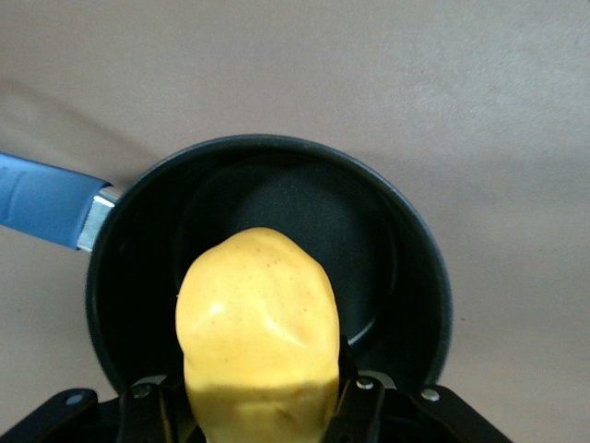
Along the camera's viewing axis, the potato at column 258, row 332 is 10.1cm out.
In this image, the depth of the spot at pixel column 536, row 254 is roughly 23.2cm.
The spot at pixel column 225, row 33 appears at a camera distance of 21.6cm.
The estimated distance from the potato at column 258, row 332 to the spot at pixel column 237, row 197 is 14.3cm.
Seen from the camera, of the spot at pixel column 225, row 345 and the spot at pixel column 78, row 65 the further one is the spot at pixel column 78, row 65.
